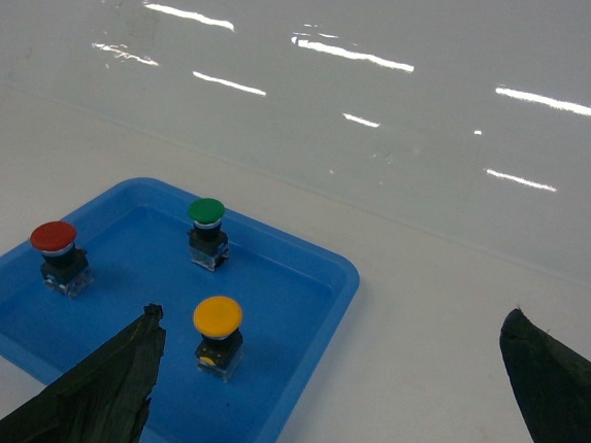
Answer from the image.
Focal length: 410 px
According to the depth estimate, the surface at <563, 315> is 0.472m from the camera.
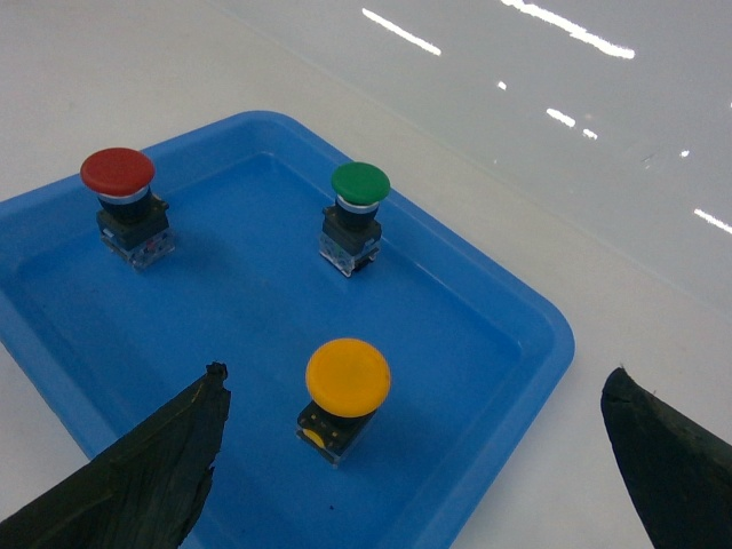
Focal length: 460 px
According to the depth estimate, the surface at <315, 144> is 0.386m from the camera.
